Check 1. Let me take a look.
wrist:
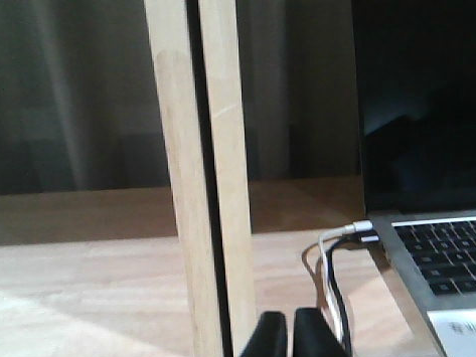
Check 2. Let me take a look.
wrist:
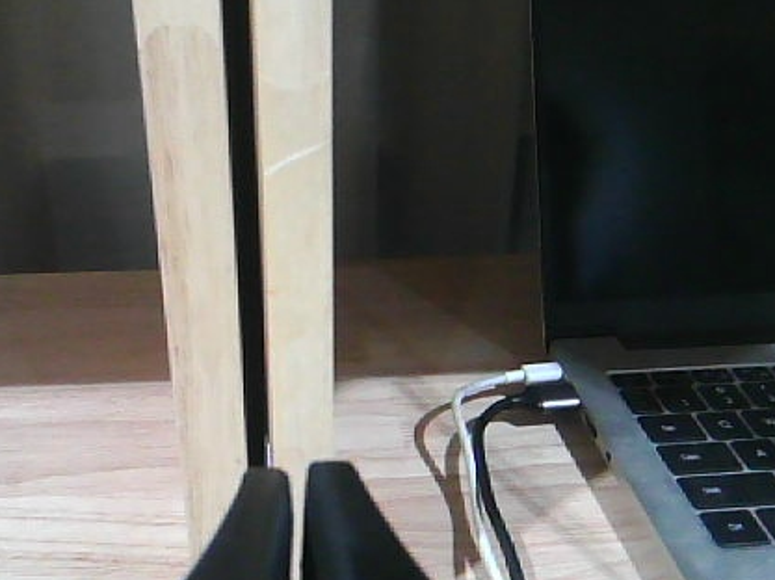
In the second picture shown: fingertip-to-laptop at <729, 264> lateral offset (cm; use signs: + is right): 21.1
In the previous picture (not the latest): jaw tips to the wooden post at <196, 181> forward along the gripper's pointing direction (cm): 16.6
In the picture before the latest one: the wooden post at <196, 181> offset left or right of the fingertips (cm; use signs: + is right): -5.0
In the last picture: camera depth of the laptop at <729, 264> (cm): 44.4
